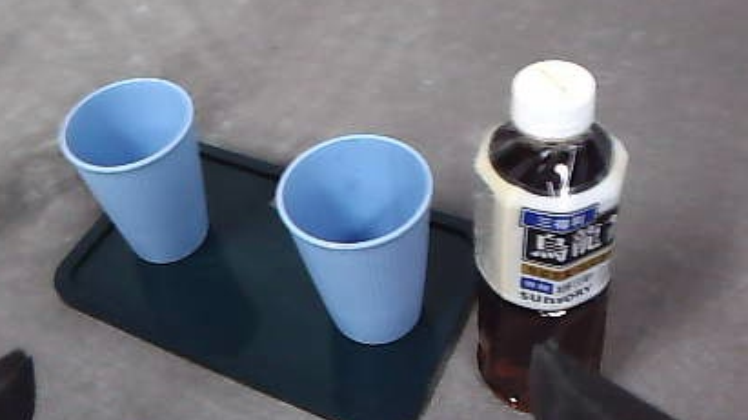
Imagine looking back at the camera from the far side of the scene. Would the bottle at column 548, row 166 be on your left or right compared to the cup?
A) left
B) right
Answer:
A)
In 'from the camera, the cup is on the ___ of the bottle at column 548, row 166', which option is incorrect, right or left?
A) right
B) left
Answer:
A)
